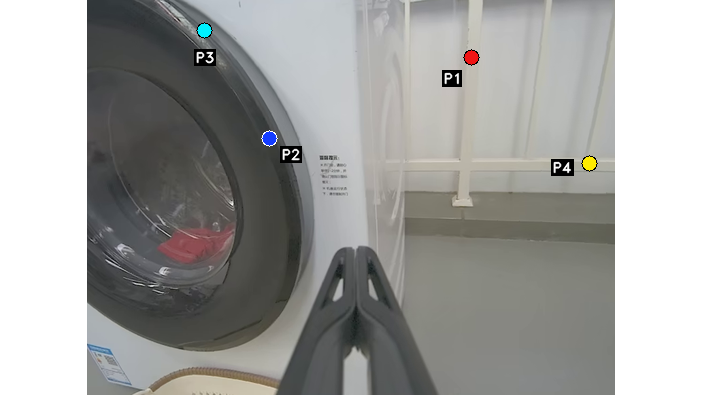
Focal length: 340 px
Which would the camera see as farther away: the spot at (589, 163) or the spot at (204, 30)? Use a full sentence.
Between the spot at (589, 163) and the spot at (204, 30), the one lying at greater depth is the spot at (589, 163).
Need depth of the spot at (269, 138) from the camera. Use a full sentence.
The distance from the camera to the spot at (269, 138) is 11.9 in.
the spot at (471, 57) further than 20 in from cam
yes
